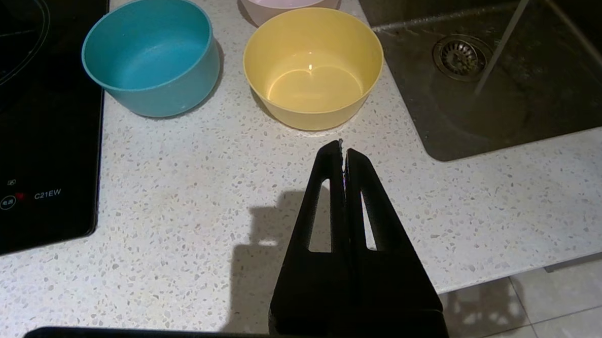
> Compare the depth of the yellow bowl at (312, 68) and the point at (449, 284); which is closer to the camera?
Pretty sure it's the point at (449, 284).
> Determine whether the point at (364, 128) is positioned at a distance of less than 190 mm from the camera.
no
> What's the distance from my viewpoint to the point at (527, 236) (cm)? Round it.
The depth is 25 cm.
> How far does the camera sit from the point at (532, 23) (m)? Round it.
The camera is 0.63 m from the point at (532, 23).
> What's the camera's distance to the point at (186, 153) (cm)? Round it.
Close to 29 cm.
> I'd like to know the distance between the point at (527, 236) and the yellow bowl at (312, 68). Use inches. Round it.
Looks like 9 in.
